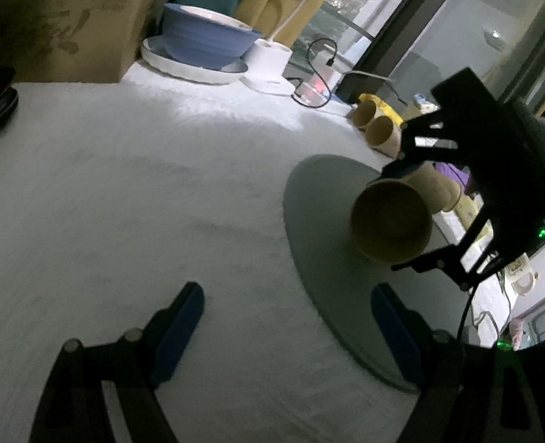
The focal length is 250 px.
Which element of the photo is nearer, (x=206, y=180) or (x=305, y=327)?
(x=305, y=327)

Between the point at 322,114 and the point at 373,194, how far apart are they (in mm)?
284

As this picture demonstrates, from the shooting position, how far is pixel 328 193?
242 mm

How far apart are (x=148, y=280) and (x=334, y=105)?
464 mm

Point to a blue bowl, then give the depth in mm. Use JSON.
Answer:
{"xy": [208, 41], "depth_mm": 244}

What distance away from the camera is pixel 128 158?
0.15 metres

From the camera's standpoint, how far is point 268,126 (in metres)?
0.28

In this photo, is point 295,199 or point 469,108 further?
point 295,199

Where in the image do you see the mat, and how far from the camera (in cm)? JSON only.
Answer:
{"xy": [327, 204], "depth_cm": 22.8}

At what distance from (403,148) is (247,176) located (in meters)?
0.14

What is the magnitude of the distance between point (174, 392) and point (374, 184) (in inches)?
7.98

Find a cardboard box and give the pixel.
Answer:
[68,33]

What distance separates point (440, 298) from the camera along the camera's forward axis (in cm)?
22.1

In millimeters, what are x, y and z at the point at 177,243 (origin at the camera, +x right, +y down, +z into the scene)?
(-55, 13, 133)

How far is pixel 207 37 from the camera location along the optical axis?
0.24 meters

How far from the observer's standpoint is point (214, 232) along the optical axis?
0.497 ft

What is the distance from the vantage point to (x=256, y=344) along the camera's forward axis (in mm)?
118

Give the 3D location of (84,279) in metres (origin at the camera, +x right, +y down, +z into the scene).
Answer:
(-0.095, 0.029, 0.093)

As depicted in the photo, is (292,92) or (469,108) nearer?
(469,108)

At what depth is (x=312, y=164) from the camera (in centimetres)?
26.4
